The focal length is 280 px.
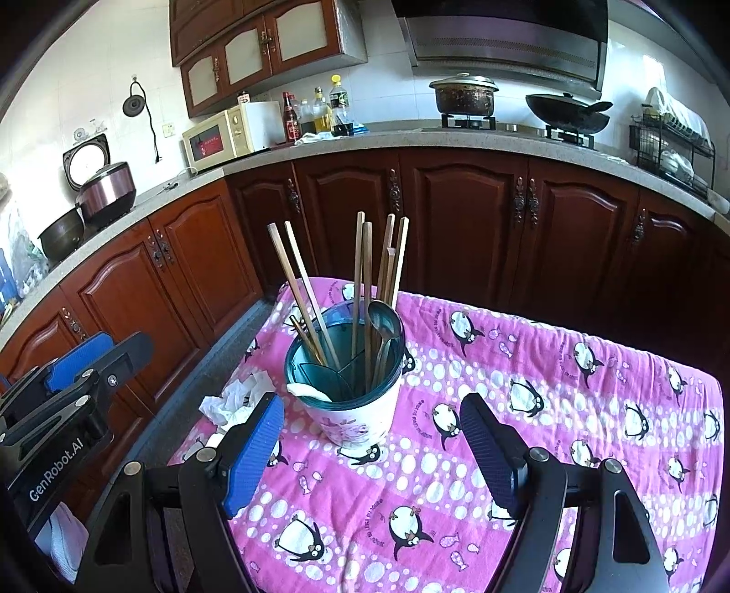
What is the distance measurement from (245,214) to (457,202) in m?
0.918

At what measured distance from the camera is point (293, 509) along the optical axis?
256 millimetres

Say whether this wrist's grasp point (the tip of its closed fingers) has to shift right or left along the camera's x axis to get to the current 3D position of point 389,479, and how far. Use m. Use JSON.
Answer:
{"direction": "right", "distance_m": 0.023}

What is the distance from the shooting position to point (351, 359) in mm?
312

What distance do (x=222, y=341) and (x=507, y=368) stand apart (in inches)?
49.79

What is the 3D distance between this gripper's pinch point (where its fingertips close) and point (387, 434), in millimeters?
222

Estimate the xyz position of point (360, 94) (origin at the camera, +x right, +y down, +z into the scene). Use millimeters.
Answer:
(-35, -1164, 1078)

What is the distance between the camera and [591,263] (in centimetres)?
70.2

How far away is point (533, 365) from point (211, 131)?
1.650m

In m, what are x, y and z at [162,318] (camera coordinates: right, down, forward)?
(-0.815, -0.021, 0.905)

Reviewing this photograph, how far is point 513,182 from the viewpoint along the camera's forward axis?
677 mm

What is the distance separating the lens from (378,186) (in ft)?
2.814

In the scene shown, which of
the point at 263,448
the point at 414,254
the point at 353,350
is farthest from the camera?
the point at 414,254

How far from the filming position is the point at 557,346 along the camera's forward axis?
1.069ft

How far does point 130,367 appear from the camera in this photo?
0.105 meters

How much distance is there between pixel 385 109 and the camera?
1101mm

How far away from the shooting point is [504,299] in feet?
3.106

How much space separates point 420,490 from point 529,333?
25.3 centimetres

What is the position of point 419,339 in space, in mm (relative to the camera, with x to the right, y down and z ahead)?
(78, 23, 412)

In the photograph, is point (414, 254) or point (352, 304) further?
point (414, 254)

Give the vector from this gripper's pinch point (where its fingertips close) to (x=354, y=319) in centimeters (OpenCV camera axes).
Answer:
(-1.5, -4.2, 17.8)

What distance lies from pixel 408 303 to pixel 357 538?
333mm

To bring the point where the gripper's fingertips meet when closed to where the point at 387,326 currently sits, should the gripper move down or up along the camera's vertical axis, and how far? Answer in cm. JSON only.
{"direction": "up", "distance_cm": 3.4}

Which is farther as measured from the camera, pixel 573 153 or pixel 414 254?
pixel 414 254

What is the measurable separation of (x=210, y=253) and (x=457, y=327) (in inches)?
43.65

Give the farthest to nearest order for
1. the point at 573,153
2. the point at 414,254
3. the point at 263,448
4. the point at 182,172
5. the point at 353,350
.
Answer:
the point at 182,172 > the point at 414,254 > the point at 573,153 > the point at 353,350 > the point at 263,448

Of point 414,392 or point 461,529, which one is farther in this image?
point 414,392
